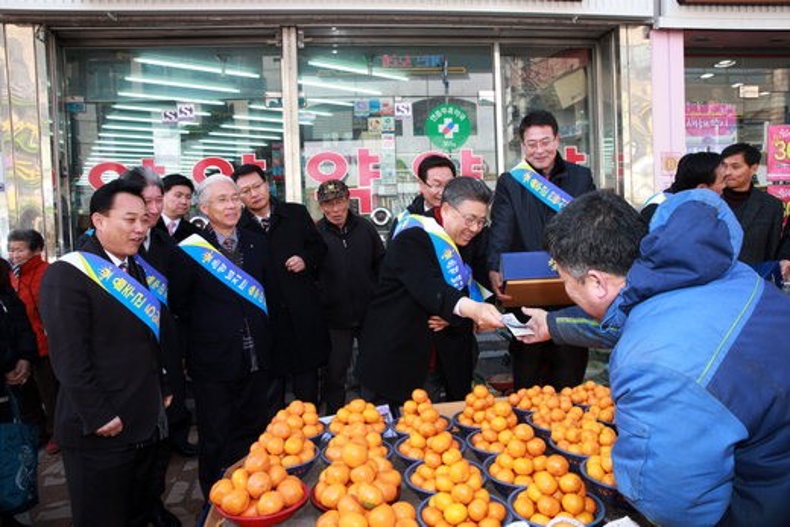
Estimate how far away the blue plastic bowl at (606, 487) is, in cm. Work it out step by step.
Opposite edges: (586, 458), (628, 511)
Actual span: about 20.3 cm
Apparent span = sqrt((628 - 586)^2 + (511 - 458)^2) = 68 px
Focal length: about 590 px
Distance from the camera = focal length * actual span / apparent span = 590 * 20.3 / 68 = 176.1 cm
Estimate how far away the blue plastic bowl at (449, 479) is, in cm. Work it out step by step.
Opposite edges: (405, 483), (482, 472)
Actual span: about 26.1 cm
Apparent span = sqrt((482 - 405)^2 + (483 - 472)^2) = 78 px
Distance from the camera = focal length * actual span / apparent span = 590 * 26.1 / 78 = 197.4 cm
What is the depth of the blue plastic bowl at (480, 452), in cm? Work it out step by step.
Opposite edges: (470, 433), (488, 459)
Actual span: about 11.8 cm
Apparent span = sqrt((488 - 470)^2 + (459 - 433)^2) = 32 px
Distance from the camera = focal length * actual span / apparent span = 590 * 11.8 / 32 = 217.6 cm
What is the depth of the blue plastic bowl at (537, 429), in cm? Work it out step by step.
Opposite edges: (525, 417), (549, 438)
Actual span: about 12.8 cm
Apparent span = sqrt((549 - 525)^2 + (438 - 417)^2) = 32 px
Distance from the camera = focal length * actual span / apparent span = 590 * 12.8 / 32 = 236.0 cm
